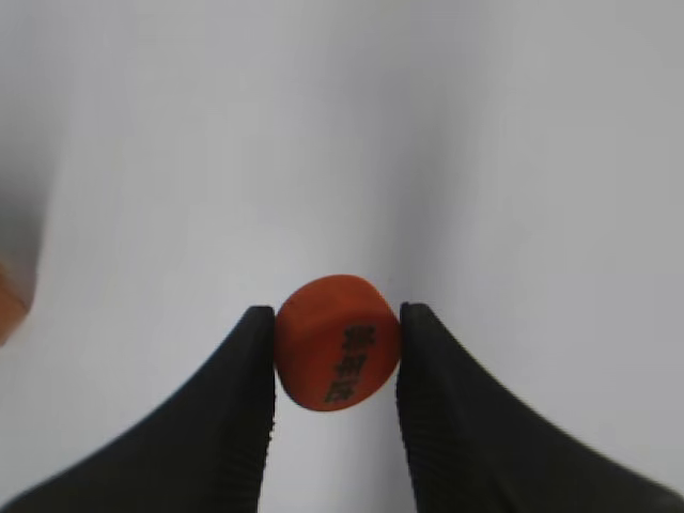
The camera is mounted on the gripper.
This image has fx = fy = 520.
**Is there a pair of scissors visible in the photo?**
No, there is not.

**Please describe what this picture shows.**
The picture shows two dark gripper fingers on either side of a round, reddish-orange object with dark markings, against a plain, light grey surface, with part of another orange item visible at the left edge.

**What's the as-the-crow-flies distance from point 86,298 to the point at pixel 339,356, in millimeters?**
283

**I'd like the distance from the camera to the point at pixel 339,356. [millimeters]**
110

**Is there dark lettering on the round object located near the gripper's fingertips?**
Yes, there is.

